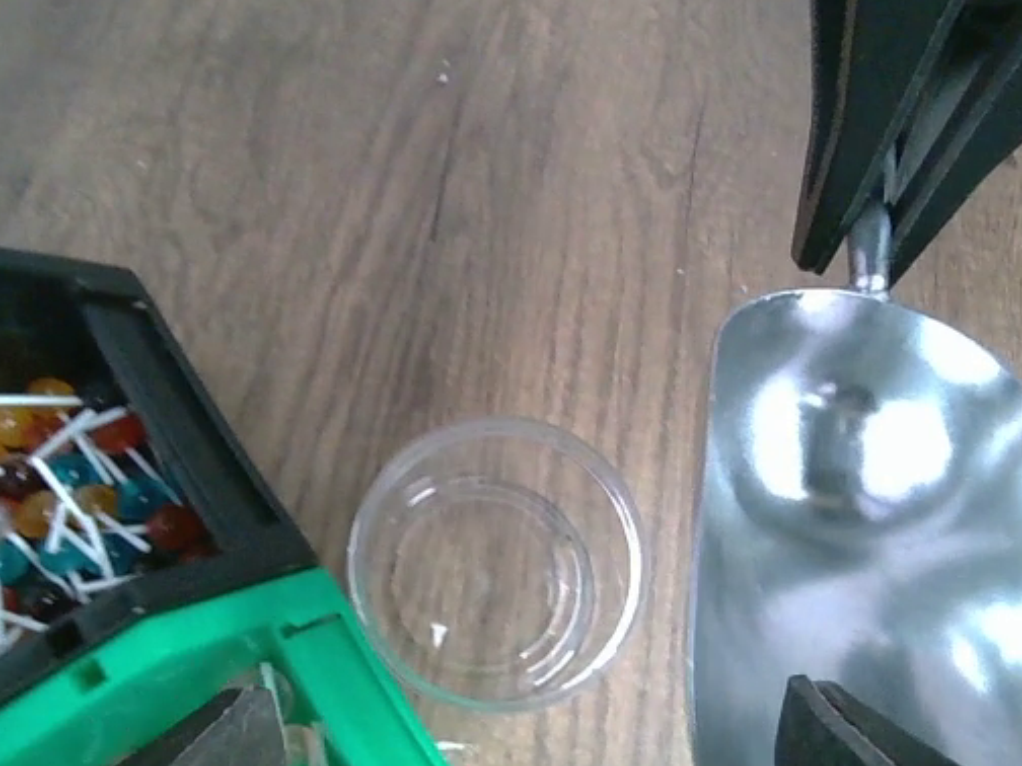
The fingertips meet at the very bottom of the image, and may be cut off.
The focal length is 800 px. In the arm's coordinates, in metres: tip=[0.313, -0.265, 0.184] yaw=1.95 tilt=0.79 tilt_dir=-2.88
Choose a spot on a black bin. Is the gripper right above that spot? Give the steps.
Black bin: pixel (175, 390)
Going straight down, the gripper lands at: (471, 738)
Offset right in the picture ≈ -0.096 m
Offset up in the picture ≈ 0.102 m
Picture right, in the arm's axes = (cos(yaw), sin(yaw)) = (cos(1.95), sin(1.95)) = (-0.370, 0.929)
Picture up, in the arm's axes = (-sin(yaw), cos(yaw)) = (-0.929, -0.370)
Move = offset right × picture right + offset up × picture up = -0.096 × (-0.370, 0.929) + 0.102 × (-0.929, -0.370) = (-0.059, -0.127) m
Target = tip + move = (0.313, -0.265) + (-0.059, -0.127) = (0.254, -0.392) m
Length of the move = √((-0.059)² + (-0.127)²) = 0.140 m
Lined up (within 0.02 m)? 0.140 ≥ 0.02, so no
